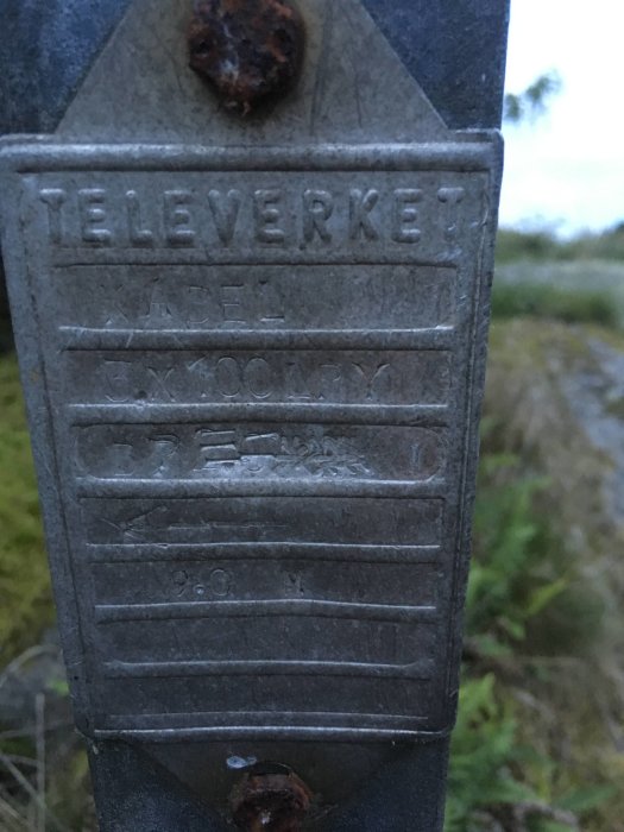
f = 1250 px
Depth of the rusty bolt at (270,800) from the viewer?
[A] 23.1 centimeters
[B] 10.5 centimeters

[A] 23.1 centimeters

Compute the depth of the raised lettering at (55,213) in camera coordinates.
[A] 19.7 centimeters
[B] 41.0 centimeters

[A] 19.7 centimeters

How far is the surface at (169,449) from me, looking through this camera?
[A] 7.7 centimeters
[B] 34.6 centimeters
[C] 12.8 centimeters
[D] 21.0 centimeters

[D] 21.0 centimeters

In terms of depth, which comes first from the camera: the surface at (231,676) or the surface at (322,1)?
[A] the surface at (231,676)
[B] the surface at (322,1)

[B] the surface at (322,1)

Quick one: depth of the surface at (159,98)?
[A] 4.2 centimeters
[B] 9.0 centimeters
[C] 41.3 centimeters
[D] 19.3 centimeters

[D] 19.3 centimeters

